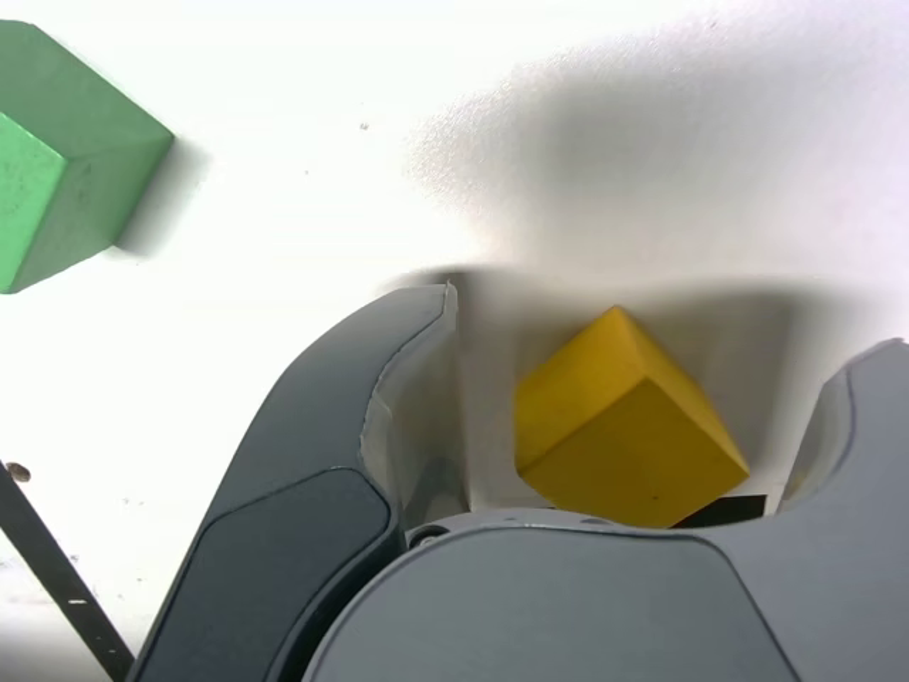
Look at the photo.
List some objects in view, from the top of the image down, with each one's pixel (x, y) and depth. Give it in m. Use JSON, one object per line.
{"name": "green cube", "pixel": [78, 158], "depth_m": 0.110}
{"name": "yellow cube", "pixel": [608, 426], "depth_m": 0.122}

